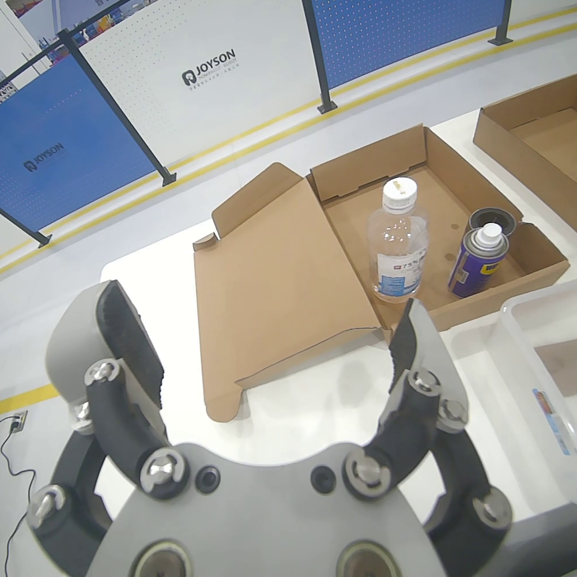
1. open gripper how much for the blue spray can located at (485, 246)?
Best guess: 4.3 cm.
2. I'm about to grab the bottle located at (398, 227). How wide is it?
I'd say 6.0 cm.
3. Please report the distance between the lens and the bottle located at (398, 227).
The camera is 27.8 cm from the bottle located at (398, 227).
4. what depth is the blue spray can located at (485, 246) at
The blue spray can located at (485, 246) sits about 28.4 cm away.
